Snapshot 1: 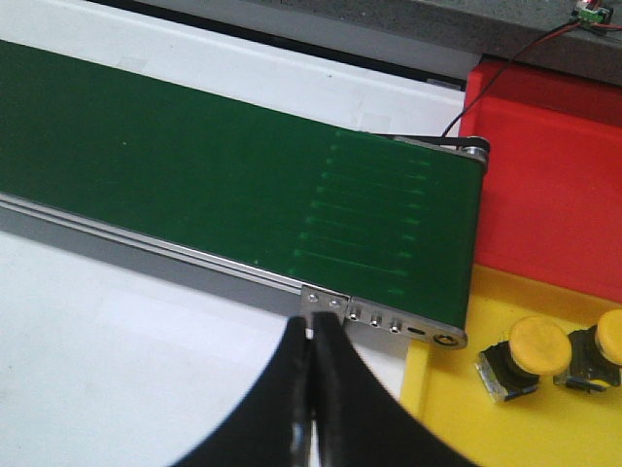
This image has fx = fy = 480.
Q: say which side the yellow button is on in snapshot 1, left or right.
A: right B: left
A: A
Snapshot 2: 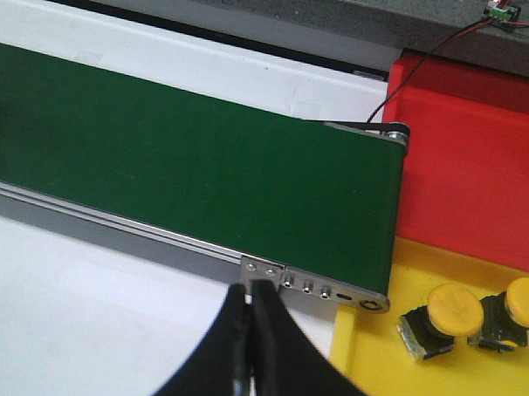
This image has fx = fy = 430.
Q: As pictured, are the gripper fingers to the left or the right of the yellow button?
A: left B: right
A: A
